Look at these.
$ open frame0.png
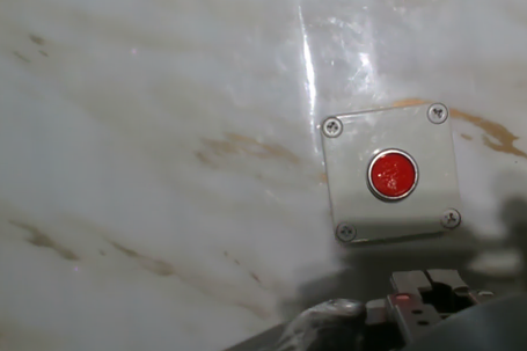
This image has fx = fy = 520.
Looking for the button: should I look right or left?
right

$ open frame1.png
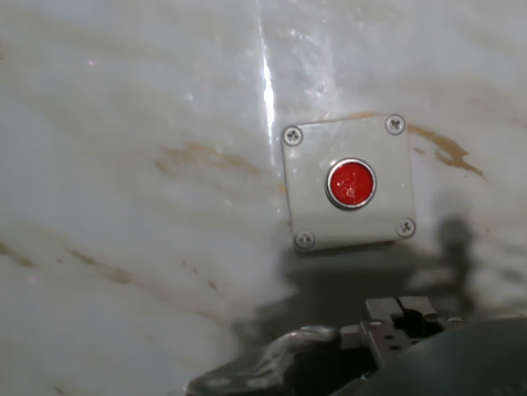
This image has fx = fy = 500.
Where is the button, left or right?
right

